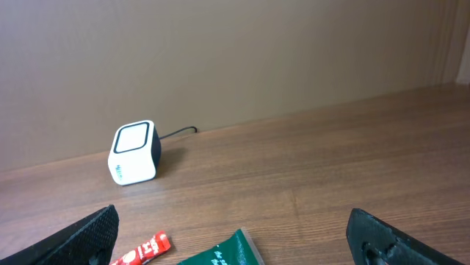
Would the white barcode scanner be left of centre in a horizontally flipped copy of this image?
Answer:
no
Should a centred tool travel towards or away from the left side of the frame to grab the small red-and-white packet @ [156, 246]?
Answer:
towards
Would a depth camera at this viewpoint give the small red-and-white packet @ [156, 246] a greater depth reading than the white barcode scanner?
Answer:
no
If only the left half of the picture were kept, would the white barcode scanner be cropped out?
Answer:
no
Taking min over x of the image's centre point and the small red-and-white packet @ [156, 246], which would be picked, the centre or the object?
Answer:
the object
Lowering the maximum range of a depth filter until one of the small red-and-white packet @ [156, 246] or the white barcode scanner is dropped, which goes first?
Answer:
the white barcode scanner
